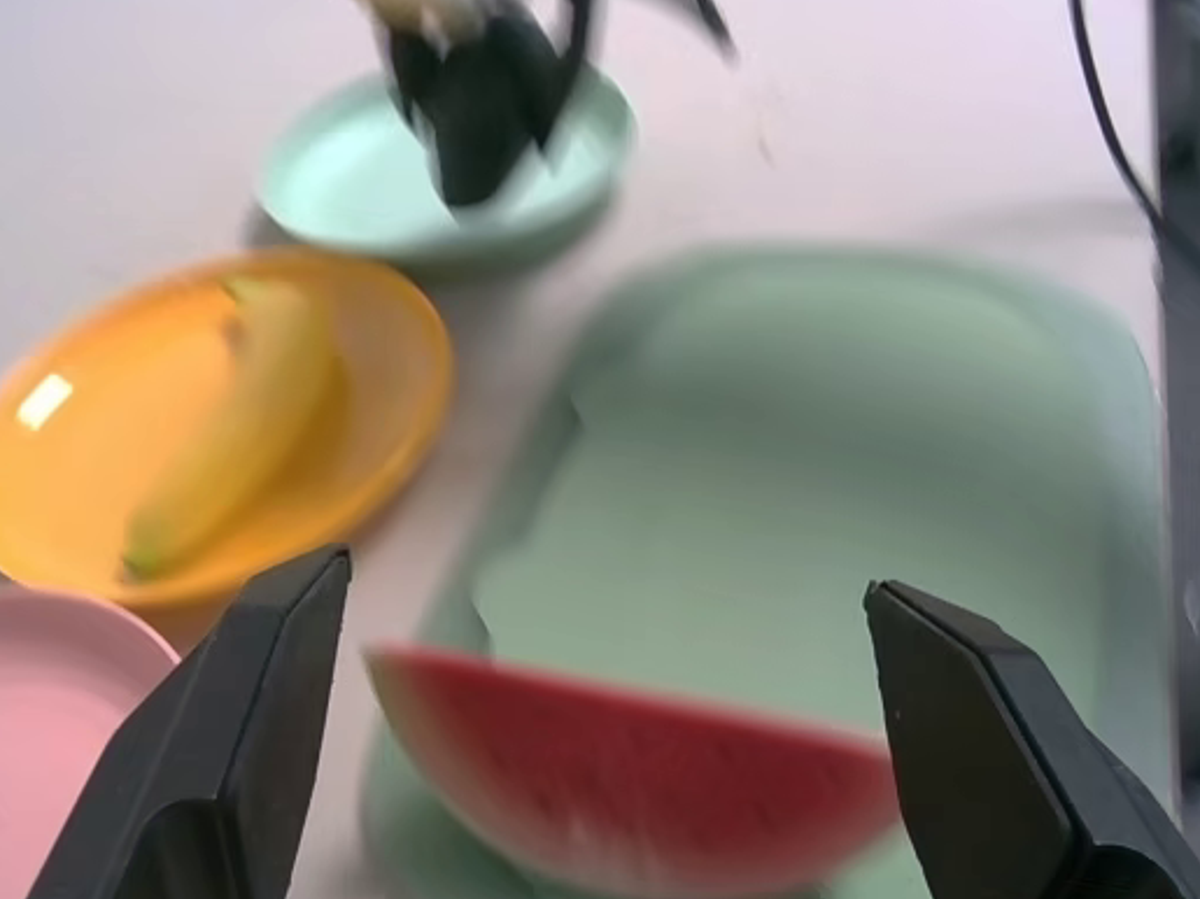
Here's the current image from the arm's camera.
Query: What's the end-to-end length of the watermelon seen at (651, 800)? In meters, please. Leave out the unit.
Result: 0.105
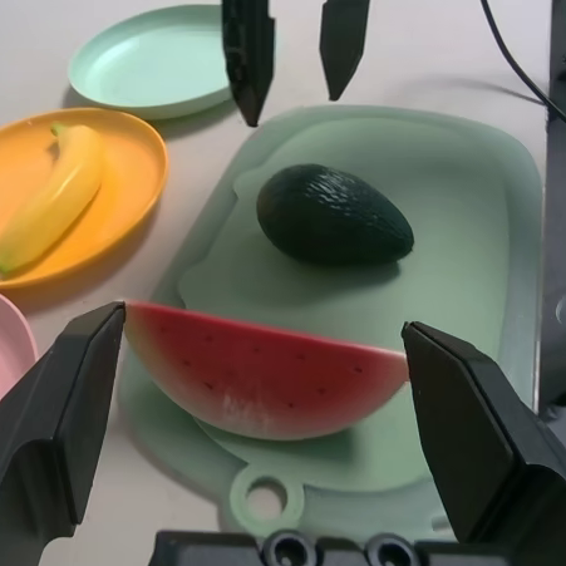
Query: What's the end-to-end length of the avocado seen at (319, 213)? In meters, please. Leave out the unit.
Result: 0.084
